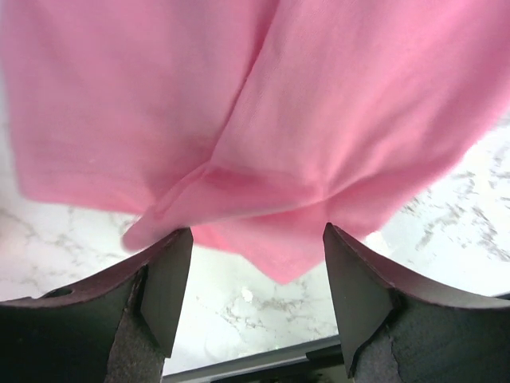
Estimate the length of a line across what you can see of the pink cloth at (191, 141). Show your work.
True size ≈ 22.4 cm
Opposite edges: (12, 141), (476, 141)
Size in the image = 476 − 12 = 464 px
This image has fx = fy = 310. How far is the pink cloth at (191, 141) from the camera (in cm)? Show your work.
Depth = focal length × true size / size in the image = 310 × 22.4 / 464 = 15.0 cm
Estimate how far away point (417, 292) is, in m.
0.072
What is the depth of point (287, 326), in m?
0.292
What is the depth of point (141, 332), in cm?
8.7
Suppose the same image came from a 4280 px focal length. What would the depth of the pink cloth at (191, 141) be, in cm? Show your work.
Depth = focal length × true size / size in the image = 4280 × 22.4 / 464 = 206.6 cm
